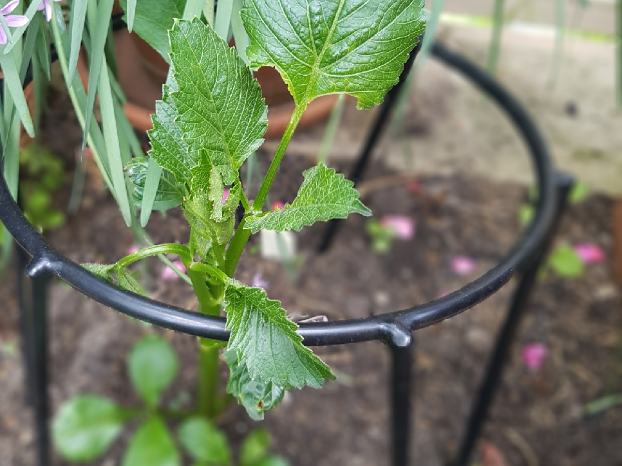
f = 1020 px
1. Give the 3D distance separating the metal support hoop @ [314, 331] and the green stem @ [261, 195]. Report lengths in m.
About 0.074 meters apart.
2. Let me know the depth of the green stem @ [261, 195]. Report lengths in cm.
Maybe 48.6 centimeters.
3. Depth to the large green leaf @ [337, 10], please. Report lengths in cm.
It's roughly 45.9 centimeters from the lens.
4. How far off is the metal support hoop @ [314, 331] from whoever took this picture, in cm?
That's 45.0 centimeters.
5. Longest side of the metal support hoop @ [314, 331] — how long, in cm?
I'd say 24.1 centimeters.
